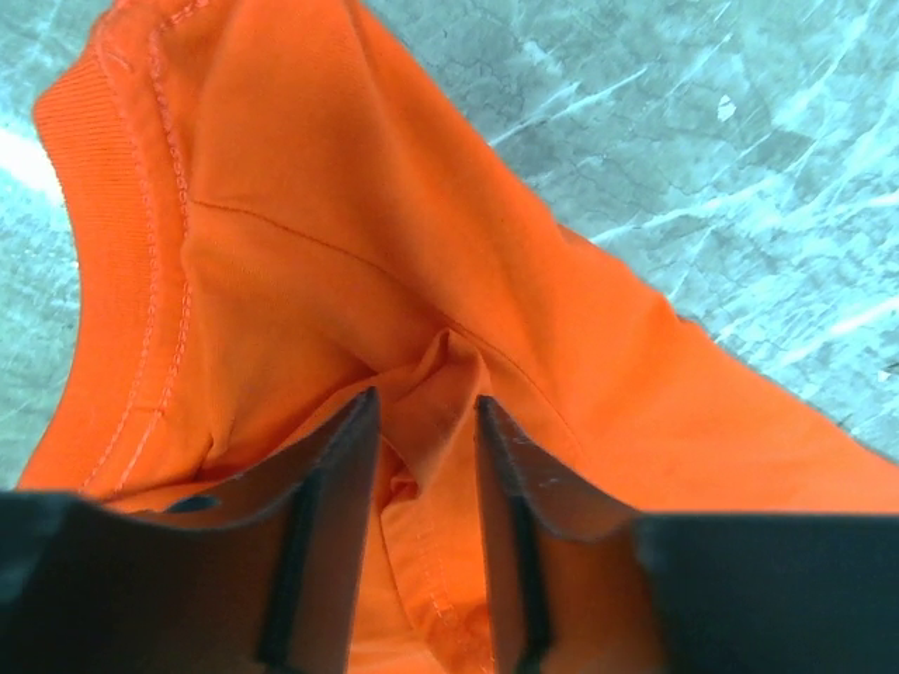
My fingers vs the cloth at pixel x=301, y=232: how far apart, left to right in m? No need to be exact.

0.03 meters left.

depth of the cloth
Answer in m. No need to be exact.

Looks like 0.14 meters.

